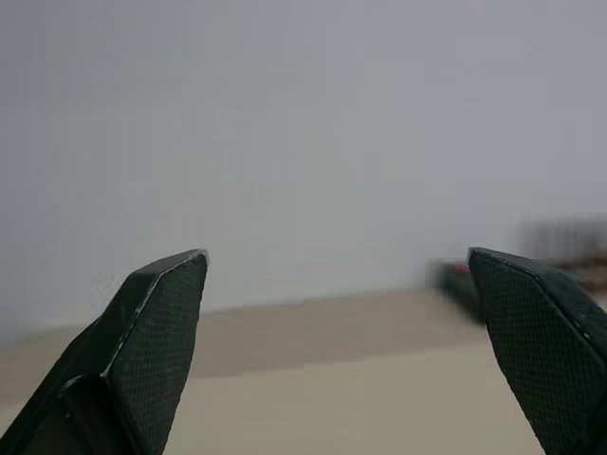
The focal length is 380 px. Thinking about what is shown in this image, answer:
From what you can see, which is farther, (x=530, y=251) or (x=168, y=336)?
(x=530, y=251)

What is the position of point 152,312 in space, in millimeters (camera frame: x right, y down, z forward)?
(-27, 15, 68)

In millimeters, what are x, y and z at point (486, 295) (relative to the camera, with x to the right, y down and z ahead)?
(46, 16, 92)

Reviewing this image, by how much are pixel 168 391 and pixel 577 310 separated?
0.254ft

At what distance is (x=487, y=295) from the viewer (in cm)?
9.1

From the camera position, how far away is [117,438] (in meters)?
0.060

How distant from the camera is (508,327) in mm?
82

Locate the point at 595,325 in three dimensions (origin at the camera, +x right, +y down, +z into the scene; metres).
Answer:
(0.049, 0.016, 0.061)

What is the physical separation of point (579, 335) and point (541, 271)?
0.017 meters

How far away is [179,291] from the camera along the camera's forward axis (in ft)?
0.268

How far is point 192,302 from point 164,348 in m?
0.018

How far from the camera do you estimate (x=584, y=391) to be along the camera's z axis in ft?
0.198

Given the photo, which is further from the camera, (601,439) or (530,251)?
(530,251)

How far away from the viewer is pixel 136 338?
0.062m

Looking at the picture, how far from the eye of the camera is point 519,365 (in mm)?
78

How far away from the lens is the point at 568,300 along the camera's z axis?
0.067 metres

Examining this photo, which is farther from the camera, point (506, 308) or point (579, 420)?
point (506, 308)

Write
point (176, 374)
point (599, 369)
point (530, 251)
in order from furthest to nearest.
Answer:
point (530, 251) → point (176, 374) → point (599, 369)

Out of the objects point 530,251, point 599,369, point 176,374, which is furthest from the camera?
point 530,251

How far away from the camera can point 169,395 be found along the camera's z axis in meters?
0.074
